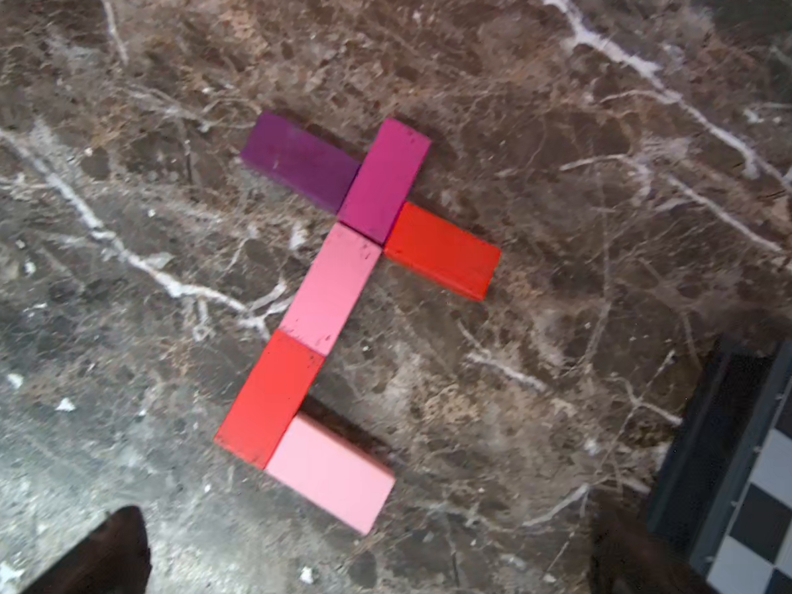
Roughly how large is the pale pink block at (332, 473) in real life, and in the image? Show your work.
True span: about 6.0 cm
Edge pixels: (281, 440), (382, 505)
Apparent span = sqrt((382 - 281)^2 + (505 - 440)^2) = 120 px
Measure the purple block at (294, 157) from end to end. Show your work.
True span: about 5.9 cm
Edge pixels: (251, 134), (349, 188)
Apparent span = sqrt((349 - 251)^2 + (188 - 134)^2) = 112 px
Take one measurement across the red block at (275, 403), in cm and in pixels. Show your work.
True span: about 3.0 cm
Edge pixels: (244, 385), (295, 414)
Apparent span = sqrt((295 - 244)^2 + (414 - 385)^2) = 59 px
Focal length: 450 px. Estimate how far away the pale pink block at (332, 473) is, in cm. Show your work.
Distance = focal length * true span / apparent span = 450 * 6.0 / 120 = 22.5 cm
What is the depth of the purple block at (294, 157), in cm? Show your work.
Distance = focal length * true span / apparent span = 450 * 5.9 / 112 = 23.7 cm
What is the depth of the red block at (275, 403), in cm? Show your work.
Distance = focal length * true span / apparent span = 450 * 3.0 / 59 = 22.9 cm
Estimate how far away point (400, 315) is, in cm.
25.2
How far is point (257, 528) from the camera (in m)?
0.24
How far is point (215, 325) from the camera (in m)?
0.24
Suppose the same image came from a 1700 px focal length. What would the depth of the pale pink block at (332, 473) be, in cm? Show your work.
Distance = focal length * true span / apparent span = 1700 * 6.0 / 120 = 85.0 cm
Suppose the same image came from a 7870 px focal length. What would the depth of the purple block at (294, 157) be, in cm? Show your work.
Distance = focal length * true span / apparent span = 7870 * 5.9 / 112 = 414.6 cm
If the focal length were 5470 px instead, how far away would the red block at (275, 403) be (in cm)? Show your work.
Distance = focal length * true span / apparent span = 5470 * 3.0 / 59 = 278.1 cm
